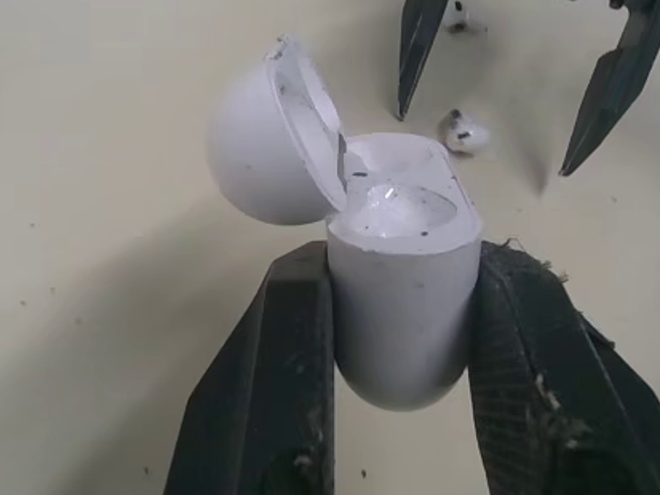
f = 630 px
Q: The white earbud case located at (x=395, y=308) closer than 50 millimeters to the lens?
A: no
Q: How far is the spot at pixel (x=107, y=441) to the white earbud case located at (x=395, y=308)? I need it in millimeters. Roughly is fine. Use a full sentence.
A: The Euclidean distance from the spot at pixel (x=107, y=441) to the white earbud case located at (x=395, y=308) measures 79 millimeters.
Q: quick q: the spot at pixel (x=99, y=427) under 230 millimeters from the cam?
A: yes
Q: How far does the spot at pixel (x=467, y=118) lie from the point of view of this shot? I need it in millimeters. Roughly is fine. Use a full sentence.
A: The estimated depth of the spot at pixel (x=467, y=118) from the camera is 258 millimeters.
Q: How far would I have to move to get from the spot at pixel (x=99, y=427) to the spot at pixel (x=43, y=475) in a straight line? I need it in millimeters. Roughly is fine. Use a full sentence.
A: As the crow flies, the spot at pixel (x=99, y=427) to the spot at pixel (x=43, y=475) is 13 millimeters.
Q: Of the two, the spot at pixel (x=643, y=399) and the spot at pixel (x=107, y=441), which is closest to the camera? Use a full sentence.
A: Weighing the spot at pixel (x=643, y=399) against the spot at pixel (x=107, y=441) for camera distance, the nearer is the spot at pixel (x=643, y=399).
